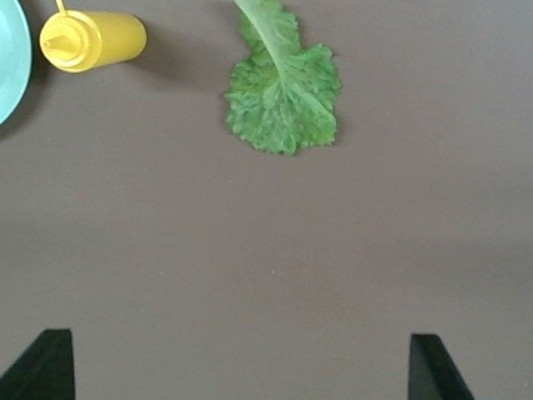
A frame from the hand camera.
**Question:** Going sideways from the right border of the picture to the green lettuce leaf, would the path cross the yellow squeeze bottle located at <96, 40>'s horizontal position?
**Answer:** No.

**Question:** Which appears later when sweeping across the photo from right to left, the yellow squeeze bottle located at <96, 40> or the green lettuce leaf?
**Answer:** The yellow squeeze bottle.

